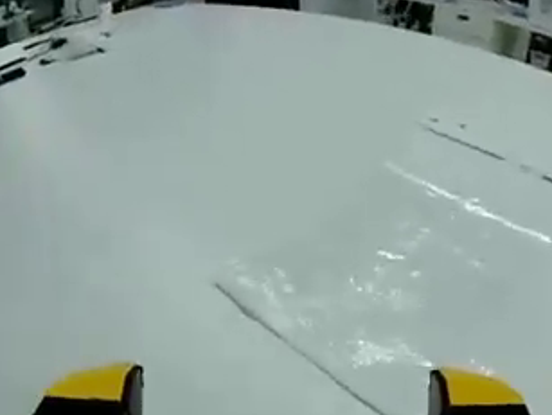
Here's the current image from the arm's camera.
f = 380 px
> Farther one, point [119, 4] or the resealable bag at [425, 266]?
I'd go with point [119, 4].
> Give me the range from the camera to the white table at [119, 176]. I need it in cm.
Somewhere near 34.7 centimeters.
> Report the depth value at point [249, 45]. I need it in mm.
About 774 millimeters.
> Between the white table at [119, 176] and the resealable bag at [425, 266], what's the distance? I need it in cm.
It's about 28.4 centimeters.
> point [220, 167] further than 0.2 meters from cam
yes
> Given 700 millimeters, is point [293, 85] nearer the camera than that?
yes
